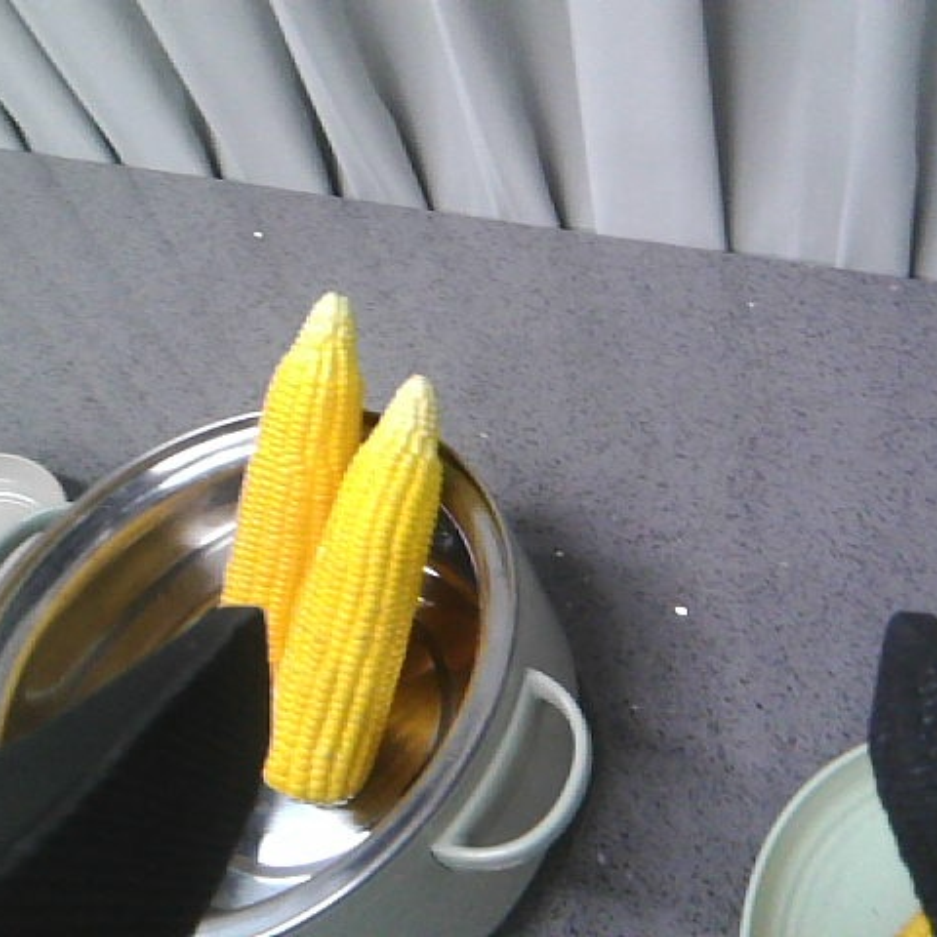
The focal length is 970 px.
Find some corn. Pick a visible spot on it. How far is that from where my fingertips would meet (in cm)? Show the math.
Where the fingertips would meet: at (583, 683), depth ≈ 12.0 cm
Corn: at (358, 600), depth ≈ 39.6 cm
Forward = object depth - fingertip depth = 39.6 - 12.0 = 27.6 cm
Right of the fingertips ≈ -9.2 cm
Down from the fingertips ≈ 3.5 cm
Total distance = √(forward² + right² + down²) = √(27.6² + (-9.2)² + 3.5²) = 29.3 cm
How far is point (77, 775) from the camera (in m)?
0.078
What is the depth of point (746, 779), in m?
0.456
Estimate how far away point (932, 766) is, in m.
0.106
